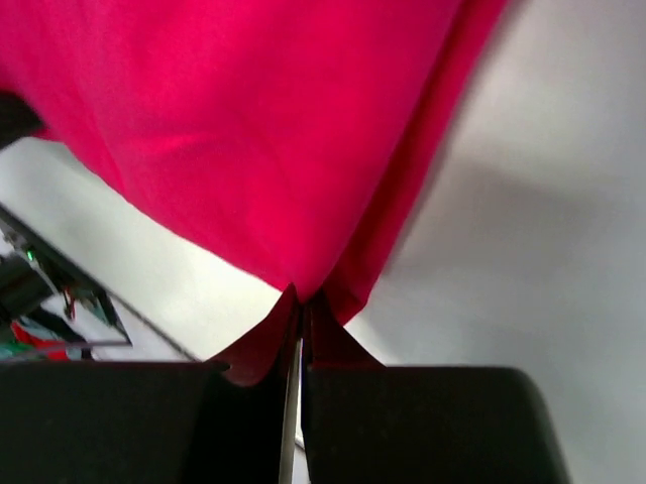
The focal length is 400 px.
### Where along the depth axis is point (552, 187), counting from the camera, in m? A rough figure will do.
Around 0.09 m.

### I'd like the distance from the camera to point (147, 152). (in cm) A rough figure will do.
16 cm.

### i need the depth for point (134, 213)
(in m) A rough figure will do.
I'd say 0.24 m.

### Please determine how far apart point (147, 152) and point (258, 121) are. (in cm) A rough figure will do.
About 7 cm apart.

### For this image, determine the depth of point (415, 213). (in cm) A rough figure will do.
It's 12 cm away.

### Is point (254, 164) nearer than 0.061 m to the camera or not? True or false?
false

